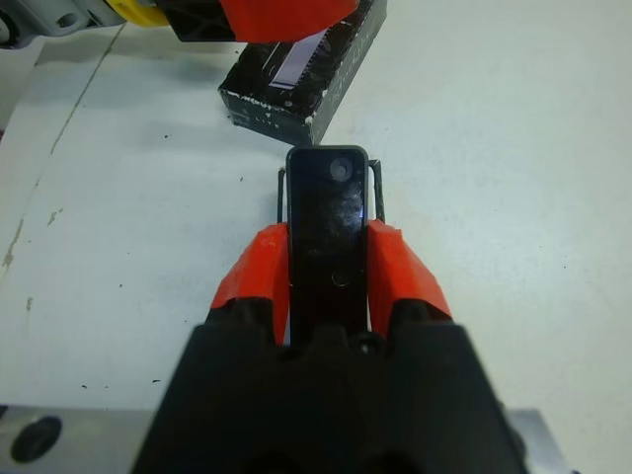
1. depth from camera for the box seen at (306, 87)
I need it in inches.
5.7 inches.
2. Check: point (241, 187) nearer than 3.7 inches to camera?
No.
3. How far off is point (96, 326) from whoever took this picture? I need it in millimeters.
144 millimeters.
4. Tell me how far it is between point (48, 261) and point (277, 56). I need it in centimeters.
16.2 centimeters.
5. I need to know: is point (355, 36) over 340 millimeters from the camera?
No.
